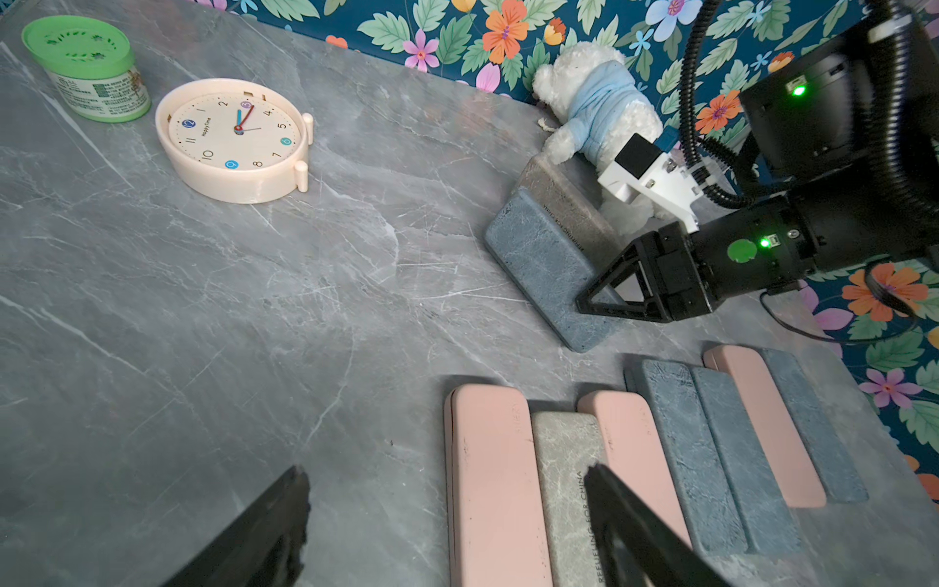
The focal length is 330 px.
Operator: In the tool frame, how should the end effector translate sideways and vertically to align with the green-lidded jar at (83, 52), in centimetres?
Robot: Move the gripper 31.8 centimetres to the left and 13.6 centimetres up.
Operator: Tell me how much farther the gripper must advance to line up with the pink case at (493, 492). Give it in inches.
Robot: Estimated 3.6 inches.
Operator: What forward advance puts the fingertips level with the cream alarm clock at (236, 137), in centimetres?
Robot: 28.3 centimetres ahead.
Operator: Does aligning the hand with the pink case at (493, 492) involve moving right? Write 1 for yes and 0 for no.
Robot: 1
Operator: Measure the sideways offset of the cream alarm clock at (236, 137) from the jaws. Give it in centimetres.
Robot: Should be 20.9 centimetres to the left.
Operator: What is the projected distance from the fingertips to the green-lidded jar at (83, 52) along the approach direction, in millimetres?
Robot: Roughly 277 millimetres.
